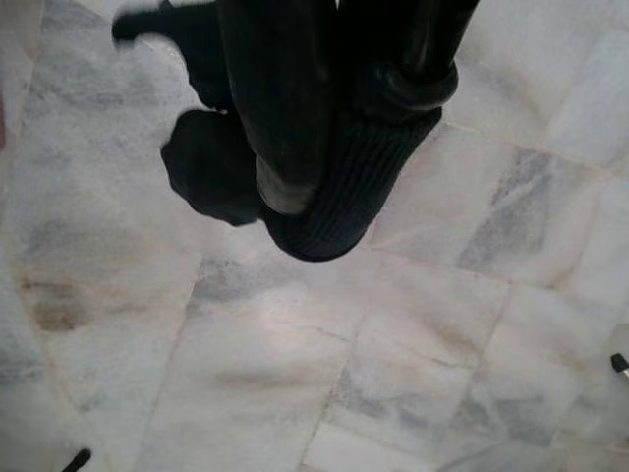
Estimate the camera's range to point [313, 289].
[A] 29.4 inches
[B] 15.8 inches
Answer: [A]
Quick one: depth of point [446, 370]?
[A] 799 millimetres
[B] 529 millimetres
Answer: [A]
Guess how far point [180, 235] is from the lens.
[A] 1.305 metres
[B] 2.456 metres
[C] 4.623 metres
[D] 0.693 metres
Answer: [D]
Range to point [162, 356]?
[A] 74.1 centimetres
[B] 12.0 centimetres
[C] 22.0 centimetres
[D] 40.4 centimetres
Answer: [A]
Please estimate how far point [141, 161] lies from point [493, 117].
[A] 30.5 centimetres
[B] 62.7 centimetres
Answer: [B]
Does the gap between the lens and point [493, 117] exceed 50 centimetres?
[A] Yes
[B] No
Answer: [A]
